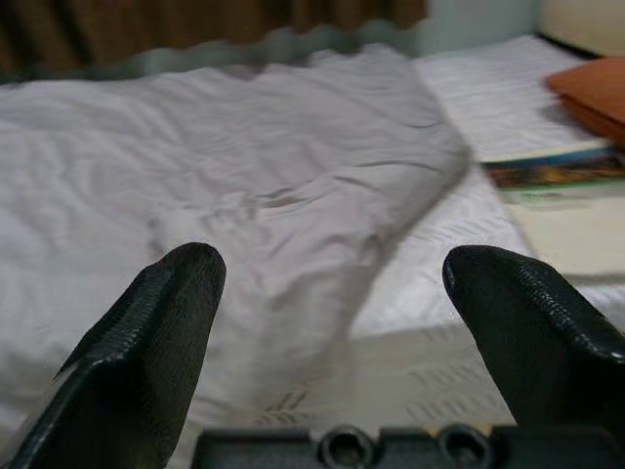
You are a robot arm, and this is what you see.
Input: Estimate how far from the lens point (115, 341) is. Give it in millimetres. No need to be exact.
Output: 60 mm
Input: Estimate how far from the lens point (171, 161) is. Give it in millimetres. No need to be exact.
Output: 760 mm
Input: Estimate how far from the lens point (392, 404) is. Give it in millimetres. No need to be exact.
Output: 505 mm
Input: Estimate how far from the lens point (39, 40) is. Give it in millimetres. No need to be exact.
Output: 1017 mm
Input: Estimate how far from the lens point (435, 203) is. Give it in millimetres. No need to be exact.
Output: 563 mm
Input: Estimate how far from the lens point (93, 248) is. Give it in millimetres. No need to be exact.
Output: 557 mm
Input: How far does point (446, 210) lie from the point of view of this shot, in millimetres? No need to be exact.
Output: 562 mm
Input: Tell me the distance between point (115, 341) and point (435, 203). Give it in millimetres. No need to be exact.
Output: 546 mm
